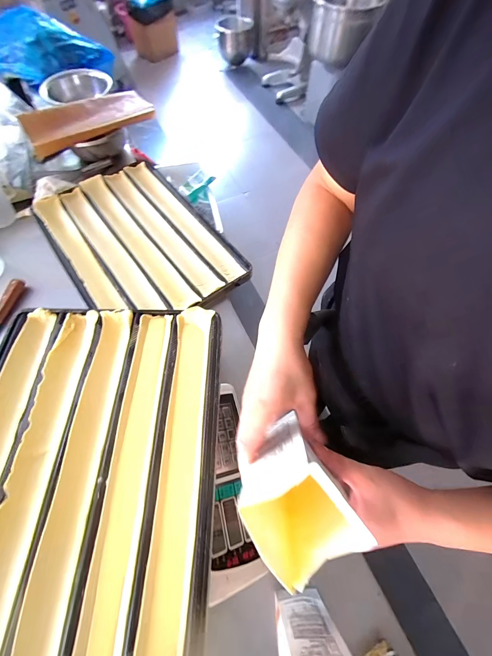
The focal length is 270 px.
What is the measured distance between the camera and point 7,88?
2.913 ft

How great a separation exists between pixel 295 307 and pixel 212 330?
21.7 cm

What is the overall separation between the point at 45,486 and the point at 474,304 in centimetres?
58.0

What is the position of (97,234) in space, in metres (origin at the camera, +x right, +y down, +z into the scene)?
(-0.445, -0.280, 0.818)

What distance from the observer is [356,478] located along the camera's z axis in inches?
12.00

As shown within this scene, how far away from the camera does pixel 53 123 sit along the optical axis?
91.4 cm

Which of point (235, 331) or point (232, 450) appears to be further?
point (235, 331)

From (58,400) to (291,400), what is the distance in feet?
1.363

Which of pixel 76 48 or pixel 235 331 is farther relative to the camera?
pixel 76 48

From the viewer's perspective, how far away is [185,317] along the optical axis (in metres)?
0.525

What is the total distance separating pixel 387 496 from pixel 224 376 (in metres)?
0.447

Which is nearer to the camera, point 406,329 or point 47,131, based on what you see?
point 406,329

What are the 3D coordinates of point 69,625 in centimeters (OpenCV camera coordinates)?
(-21.9, 37.0, 34.0)

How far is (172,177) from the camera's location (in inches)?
72.36

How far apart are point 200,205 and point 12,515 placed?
1764 millimetres

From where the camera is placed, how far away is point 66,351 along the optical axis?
1.675 ft

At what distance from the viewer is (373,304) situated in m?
0.277

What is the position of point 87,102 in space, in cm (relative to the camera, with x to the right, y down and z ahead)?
(-58.2, -83.1, 100.7)

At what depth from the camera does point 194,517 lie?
391 mm

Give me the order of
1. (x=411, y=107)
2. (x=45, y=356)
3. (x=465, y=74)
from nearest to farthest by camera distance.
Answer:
(x=465, y=74) → (x=411, y=107) → (x=45, y=356)

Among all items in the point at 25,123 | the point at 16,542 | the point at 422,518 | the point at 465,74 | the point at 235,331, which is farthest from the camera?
the point at 25,123

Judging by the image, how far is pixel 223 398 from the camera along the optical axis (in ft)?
1.860

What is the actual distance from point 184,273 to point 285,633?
697mm
